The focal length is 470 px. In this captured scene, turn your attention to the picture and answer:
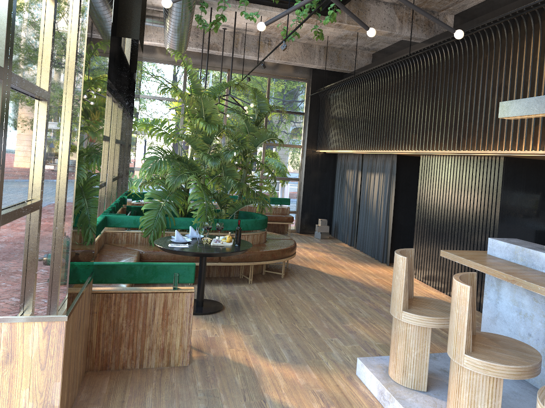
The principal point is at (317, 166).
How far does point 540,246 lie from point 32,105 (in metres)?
3.91

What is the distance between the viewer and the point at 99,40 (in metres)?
3.16

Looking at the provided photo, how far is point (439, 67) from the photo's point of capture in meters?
6.55

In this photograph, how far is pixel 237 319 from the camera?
16.9 ft

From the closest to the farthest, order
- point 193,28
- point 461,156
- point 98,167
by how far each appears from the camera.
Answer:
1. point 98,167
2. point 461,156
3. point 193,28

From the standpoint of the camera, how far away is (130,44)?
6.49 meters

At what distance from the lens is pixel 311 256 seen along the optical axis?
8822 millimetres

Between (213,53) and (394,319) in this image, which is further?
(213,53)

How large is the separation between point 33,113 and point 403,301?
274cm

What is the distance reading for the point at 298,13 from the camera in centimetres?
613

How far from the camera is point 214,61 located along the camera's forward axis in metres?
10.9

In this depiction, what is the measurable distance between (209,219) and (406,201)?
386 centimetres

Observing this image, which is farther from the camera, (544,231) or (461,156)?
(461,156)

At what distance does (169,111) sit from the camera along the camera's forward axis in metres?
10.7

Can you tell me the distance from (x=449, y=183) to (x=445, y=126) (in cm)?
108

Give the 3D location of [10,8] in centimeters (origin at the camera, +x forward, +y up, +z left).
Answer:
(257, 86, 167)

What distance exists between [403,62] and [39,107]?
5.70m

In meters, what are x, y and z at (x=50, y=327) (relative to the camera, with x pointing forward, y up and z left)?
(2.71, -0.93, 1.53)

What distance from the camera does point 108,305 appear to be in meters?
3.73

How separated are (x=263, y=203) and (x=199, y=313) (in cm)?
249

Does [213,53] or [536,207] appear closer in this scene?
[536,207]

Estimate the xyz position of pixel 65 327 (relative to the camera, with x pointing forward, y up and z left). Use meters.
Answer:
(2.73, -0.93, 1.46)

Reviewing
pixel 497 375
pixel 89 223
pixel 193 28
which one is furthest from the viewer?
pixel 193 28
